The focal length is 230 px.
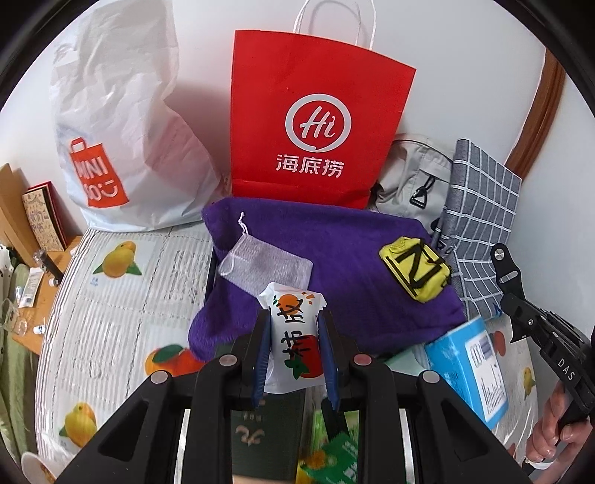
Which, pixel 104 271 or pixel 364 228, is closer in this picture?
pixel 104 271

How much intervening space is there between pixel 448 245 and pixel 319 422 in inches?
12.73

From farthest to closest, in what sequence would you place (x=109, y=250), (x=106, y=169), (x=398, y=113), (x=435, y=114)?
(x=435, y=114) → (x=109, y=250) → (x=398, y=113) → (x=106, y=169)

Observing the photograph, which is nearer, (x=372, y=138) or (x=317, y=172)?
(x=372, y=138)

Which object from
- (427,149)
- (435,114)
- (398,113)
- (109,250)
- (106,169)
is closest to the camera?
(106,169)

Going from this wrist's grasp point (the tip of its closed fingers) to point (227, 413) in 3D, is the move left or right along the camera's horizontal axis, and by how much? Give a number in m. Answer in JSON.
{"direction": "left", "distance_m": 0.020}

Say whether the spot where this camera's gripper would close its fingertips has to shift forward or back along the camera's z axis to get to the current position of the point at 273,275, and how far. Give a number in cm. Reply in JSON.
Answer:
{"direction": "forward", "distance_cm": 13.9}

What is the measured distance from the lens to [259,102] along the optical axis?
0.749 ft

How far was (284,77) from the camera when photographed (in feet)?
0.668

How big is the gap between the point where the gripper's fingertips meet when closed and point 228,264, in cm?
15.6

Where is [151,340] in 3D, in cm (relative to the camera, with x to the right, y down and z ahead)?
(-16.1, 9.2, 21.2)

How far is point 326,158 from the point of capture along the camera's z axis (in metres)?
0.295

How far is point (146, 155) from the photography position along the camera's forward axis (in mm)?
183

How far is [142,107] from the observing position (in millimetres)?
147

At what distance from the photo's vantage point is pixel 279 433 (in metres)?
0.134

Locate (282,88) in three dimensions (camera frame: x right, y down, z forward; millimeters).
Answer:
(-13, -200, 214)

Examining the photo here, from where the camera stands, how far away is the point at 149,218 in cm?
26.4

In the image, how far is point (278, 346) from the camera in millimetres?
108

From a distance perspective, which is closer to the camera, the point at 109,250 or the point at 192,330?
the point at 192,330

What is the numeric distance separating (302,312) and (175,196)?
0.791 feet

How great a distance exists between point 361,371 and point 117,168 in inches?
10.87

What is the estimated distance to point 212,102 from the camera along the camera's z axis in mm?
299

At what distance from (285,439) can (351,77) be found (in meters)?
0.365

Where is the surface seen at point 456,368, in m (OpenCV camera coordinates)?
(0.190, 0.128, 0.195)

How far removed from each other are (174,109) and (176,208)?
195mm

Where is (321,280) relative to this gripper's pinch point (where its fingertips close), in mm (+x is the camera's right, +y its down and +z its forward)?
(36, -7, 164)

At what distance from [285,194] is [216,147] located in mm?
140
